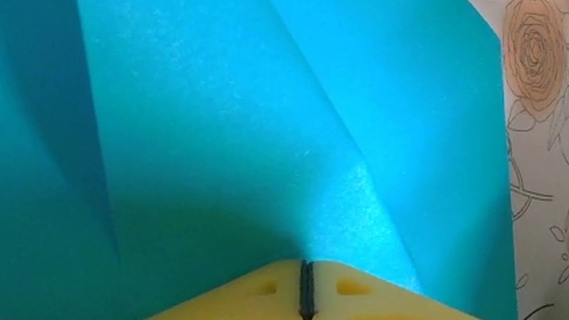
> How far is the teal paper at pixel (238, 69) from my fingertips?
roughly 0.041 meters
